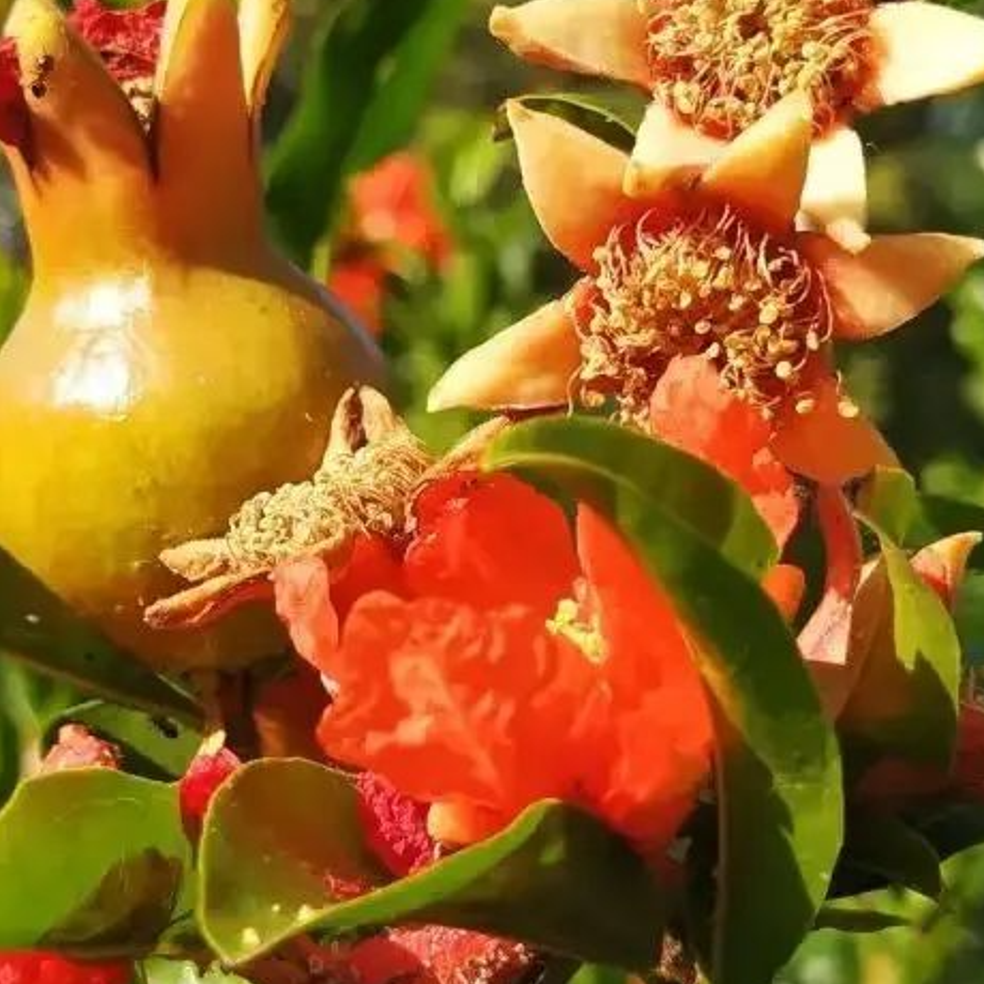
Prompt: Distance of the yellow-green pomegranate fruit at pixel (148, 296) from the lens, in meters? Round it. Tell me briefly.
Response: Maybe 0.30m.

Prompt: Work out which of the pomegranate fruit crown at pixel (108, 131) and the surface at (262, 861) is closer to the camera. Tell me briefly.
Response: The surface at (262, 861) is closer to the camera.

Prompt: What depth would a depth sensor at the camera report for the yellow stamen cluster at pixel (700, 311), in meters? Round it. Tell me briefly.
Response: The yellow stamen cluster at pixel (700, 311) sits about 0.27m away.

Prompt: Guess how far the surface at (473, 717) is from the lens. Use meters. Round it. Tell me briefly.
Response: About 0.26m from the camera.

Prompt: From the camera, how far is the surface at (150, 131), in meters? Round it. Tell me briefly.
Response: Close to 0.31m.

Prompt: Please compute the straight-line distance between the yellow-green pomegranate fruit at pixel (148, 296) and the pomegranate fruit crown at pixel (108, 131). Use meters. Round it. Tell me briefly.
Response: My estimate is 0.02m.

